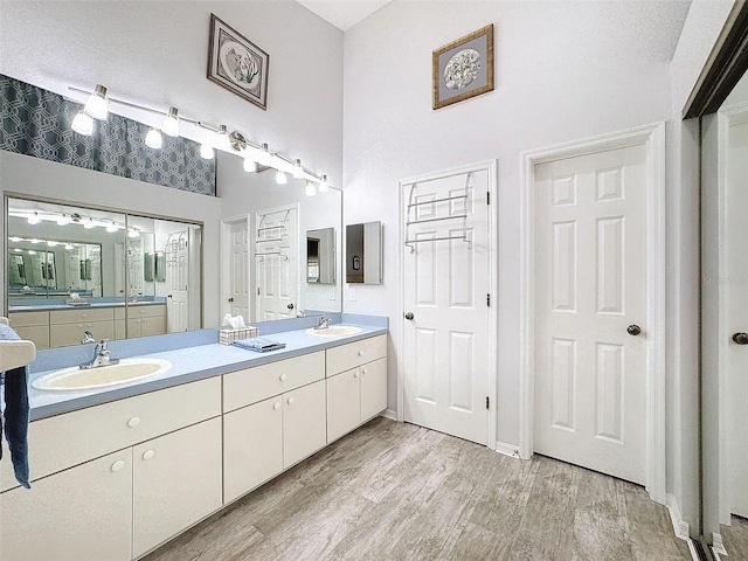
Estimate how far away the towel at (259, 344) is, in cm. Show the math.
Opposite edges: (232, 345), (286, 345)
Real span ≈ 31.8 cm
Apparent span = 286 - 232 = 54 px
Focal length ≈ 340 px
Depth = focal length · real span / apparent span = 340 · 31.8 / 54 = 200.2 cm
